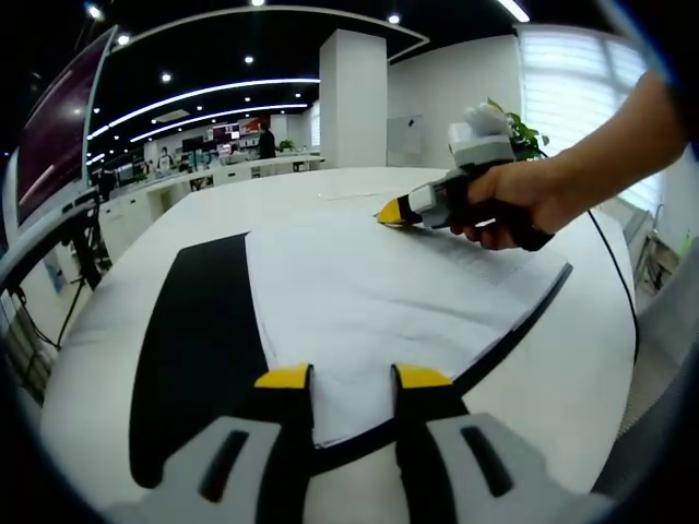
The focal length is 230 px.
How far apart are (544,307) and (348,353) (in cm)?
18.7

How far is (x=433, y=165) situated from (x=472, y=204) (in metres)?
3.224

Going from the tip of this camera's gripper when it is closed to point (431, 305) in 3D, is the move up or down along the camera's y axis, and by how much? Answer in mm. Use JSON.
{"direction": "up", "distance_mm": 26}

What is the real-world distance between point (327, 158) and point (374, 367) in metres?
3.097

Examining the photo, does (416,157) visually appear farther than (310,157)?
Yes

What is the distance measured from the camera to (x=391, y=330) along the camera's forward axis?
144 mm

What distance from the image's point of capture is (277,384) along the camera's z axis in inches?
2.91

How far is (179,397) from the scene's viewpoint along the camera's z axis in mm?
90

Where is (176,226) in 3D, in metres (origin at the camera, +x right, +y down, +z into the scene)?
(-0.373, -0.074, 0.380)

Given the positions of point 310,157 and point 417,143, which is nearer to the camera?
point 310,157

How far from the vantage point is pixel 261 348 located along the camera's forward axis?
0.135m

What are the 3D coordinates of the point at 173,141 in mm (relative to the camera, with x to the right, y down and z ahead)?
(-5278, -3539, 4522)

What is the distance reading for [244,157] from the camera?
3.308m

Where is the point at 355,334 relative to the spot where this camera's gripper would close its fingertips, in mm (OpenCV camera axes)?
(-1, -11, 28)

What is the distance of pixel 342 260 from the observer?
22.8 cm

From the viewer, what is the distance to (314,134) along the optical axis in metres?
5.696

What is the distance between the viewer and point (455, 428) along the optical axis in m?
0.053

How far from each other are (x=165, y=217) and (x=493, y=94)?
309.1 centimetres

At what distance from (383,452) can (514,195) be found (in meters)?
0.213

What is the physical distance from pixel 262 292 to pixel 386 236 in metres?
0.157

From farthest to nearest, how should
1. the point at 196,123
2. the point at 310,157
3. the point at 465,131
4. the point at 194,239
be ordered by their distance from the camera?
the point at 196,123, the point at 310,157, the point at 194,239, the point at 465,131

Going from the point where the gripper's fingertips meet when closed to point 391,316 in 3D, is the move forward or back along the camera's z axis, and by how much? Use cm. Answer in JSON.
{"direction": "forward", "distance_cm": 4.1}

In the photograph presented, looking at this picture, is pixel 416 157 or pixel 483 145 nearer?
pixel 483 145

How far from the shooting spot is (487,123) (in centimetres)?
17.2

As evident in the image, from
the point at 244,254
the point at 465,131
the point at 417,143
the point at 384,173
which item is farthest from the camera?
the point at 417,143

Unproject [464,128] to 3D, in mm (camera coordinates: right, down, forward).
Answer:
(120, -142, 193)

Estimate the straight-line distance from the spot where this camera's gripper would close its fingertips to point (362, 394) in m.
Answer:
0.015
